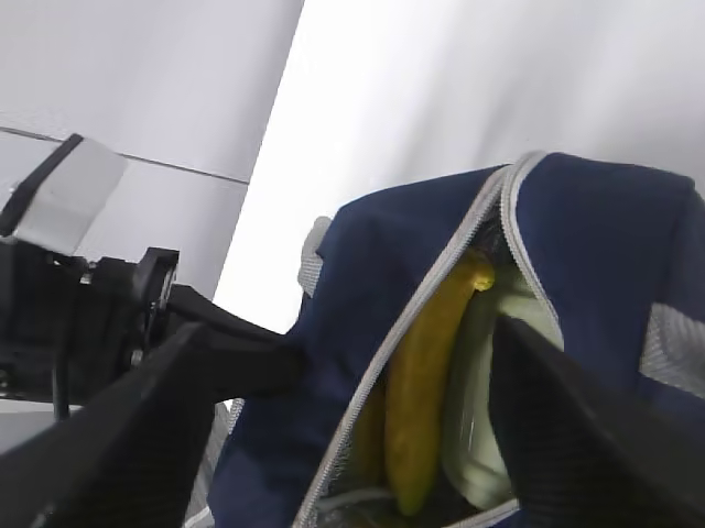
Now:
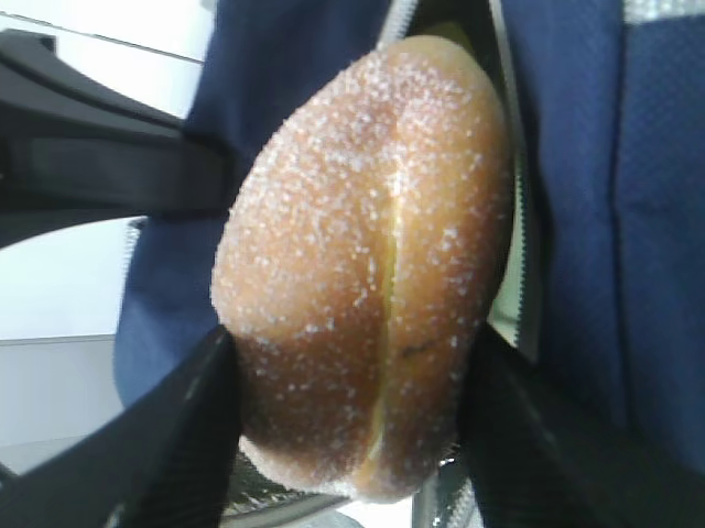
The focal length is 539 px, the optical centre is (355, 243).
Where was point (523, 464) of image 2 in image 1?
on the gripper
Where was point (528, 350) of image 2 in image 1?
on the gripper
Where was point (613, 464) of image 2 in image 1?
on the gripper
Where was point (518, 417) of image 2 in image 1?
on the gripper
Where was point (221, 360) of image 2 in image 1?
on the gripper
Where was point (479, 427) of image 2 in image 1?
on the gripper
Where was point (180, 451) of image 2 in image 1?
on the gripper
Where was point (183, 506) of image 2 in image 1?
on the gripper
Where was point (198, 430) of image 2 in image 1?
on the gripper
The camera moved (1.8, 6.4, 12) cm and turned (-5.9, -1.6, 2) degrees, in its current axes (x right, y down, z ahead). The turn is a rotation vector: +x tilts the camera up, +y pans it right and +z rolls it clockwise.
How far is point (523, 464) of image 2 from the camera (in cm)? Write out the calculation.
Match in image 1: it moves with the camera, so can't triangulate
Depth by eye ≈ 7.8 cm
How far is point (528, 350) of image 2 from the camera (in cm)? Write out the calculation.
Match in image 1: it moves with the camera, so can't triangulate
Depth by eye ≈ 10.4 cm
